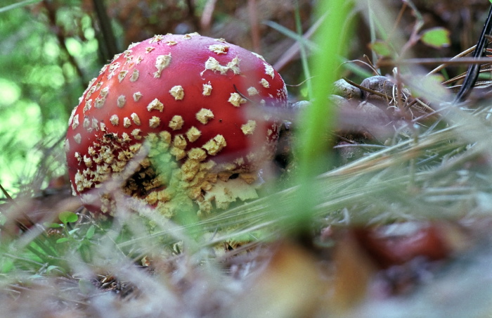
Input: So how far away from us is the blurred green leaf located at 436,37 in this picture? No need to be exact.
Output: 311 mm
Input: Not the length, the width: how wide is the blurred green leaf located at 436,37? No need to be exact.
Output: 10 mm
Input: From end to end, how long is the blurred green leaf located at 436,37? No need to be exact.
Output: 15 mm
